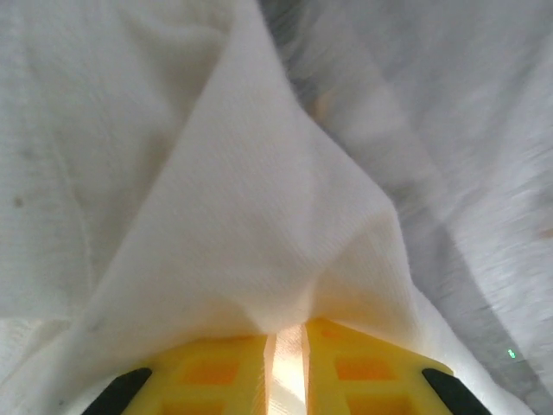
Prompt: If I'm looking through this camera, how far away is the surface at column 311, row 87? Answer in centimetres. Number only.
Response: 6.1

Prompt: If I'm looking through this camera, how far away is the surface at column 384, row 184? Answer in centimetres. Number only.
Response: 7.5

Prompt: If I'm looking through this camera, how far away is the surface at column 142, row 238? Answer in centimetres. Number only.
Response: 6.7

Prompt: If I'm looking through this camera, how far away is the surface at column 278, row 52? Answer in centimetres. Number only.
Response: 5.7

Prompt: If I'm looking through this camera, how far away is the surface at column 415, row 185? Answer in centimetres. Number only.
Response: 7.7

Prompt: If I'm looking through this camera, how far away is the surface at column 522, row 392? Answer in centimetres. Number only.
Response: 15.0

